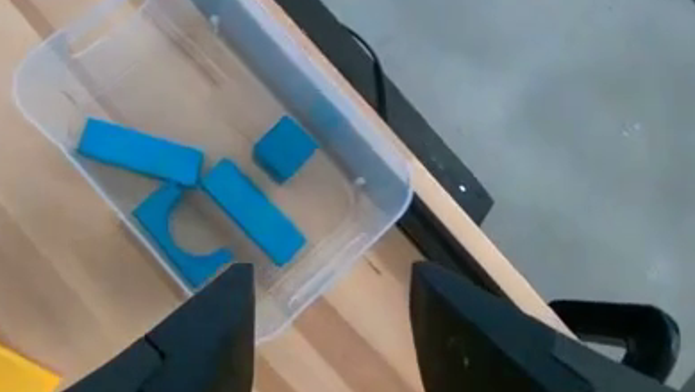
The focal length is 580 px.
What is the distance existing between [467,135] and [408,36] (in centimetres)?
29.2

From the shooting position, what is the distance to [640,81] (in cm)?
166.6

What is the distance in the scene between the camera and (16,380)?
0.318 m

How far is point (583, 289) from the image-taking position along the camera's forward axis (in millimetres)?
1502

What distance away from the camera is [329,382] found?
380 mm

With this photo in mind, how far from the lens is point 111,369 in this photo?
6.4cm

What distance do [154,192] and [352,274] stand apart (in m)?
0.142

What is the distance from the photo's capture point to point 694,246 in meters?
1.616

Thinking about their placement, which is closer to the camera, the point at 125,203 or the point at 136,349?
the point at 136,349

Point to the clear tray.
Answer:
[327, 167]

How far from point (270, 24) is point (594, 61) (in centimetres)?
149.7

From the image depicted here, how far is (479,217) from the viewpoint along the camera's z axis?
849mm

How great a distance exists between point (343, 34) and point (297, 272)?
56.8 cm

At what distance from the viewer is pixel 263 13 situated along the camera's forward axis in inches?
13.42

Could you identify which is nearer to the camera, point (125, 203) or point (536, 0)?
point (125, 203)

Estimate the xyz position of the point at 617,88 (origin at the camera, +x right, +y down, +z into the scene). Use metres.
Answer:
(0.721, -0.290, 1.643)

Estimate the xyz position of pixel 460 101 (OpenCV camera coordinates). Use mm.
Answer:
(280, -240, 1509)

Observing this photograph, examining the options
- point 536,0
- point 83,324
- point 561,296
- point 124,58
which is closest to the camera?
point 83,324
